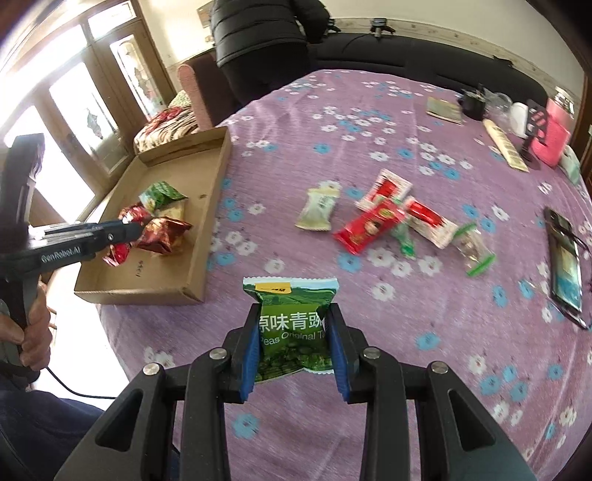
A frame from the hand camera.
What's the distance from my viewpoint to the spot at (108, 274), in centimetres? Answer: 24.0 cm from the camera.
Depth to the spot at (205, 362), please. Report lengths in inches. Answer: Close to 2.8 in.
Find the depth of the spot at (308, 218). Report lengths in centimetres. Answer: It's roughly 22.9 cm from the lens.
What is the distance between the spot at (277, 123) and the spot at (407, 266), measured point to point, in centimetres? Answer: Somewhere around 34.5 cm.
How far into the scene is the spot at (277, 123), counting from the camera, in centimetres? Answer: I'd estimate 38.1 cm.
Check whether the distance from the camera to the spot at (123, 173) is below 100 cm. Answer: No.
